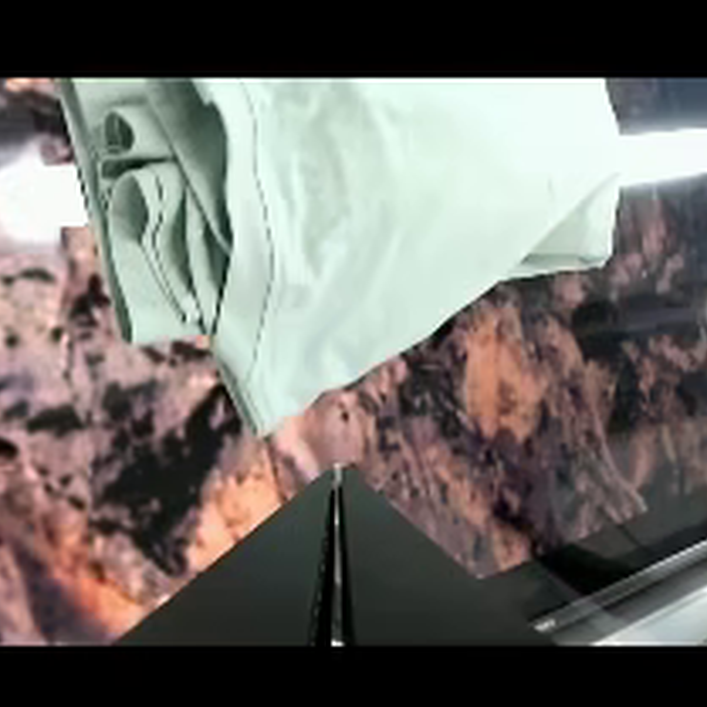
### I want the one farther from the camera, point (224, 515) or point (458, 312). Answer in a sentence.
I think point (458, 312).

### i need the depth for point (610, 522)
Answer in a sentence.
I'd say 64 centimetres.

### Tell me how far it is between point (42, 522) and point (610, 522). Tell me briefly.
57 centimetres or so.

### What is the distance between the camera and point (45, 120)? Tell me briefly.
About 43 centimetres from the camera.

